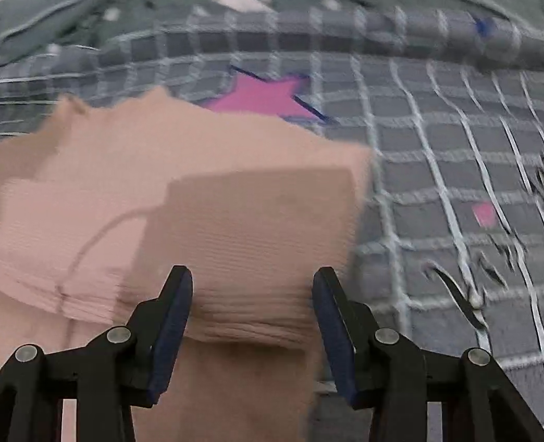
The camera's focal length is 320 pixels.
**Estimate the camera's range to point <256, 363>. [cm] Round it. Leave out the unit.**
12

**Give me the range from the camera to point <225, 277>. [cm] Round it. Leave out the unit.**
14

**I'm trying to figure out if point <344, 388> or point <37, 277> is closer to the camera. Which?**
point <344, 388>

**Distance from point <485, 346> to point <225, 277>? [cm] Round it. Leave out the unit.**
13

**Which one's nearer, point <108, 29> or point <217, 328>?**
point <217, 328>

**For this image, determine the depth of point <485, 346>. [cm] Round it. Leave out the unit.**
12

